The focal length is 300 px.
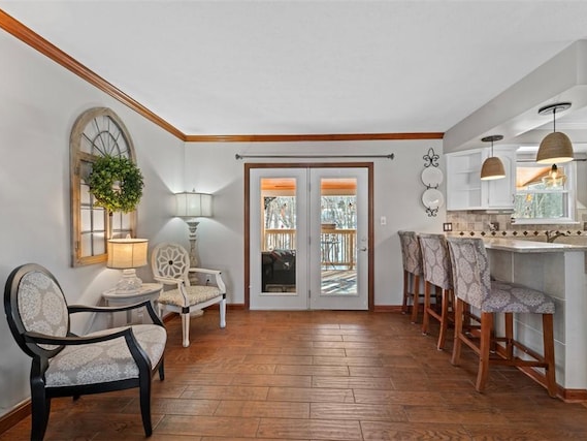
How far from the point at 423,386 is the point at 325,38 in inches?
99.2

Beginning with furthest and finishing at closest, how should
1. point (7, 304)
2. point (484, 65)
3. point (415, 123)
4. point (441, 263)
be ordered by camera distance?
point (415, 123)
point (441, 263)
point (484, 65)
point (7, 304)

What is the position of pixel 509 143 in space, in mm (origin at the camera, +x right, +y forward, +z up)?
(2666, 3567, 956)

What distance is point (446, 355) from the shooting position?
8.67ft

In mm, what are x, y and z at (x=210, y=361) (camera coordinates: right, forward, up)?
(-708, 2632, -1224)

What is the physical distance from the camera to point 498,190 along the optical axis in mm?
3577

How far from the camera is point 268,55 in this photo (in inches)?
82.9

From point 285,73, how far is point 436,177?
2.60 meters

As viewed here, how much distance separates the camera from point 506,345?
249 centimetres

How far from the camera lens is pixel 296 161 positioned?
410 cm

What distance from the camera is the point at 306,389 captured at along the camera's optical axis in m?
2.18

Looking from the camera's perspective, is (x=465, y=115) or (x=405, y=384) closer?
(x=405, y=384)

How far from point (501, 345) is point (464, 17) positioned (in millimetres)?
2699

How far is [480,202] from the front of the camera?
3683mm

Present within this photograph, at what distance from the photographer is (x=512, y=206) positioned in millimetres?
3552

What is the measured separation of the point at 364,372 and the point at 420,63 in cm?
242

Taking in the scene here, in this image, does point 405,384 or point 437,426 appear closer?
point 437,426

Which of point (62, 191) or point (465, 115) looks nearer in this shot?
point (62, 191)

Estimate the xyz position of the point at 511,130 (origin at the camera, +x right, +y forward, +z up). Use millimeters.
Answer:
(2158, 2858, 889)

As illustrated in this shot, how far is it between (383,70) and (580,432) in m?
2.67

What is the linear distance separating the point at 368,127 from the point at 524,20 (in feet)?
6.84

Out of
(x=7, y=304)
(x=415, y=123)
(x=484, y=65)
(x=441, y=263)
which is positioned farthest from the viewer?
(x=415, y=123)

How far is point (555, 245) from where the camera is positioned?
2.05 meters
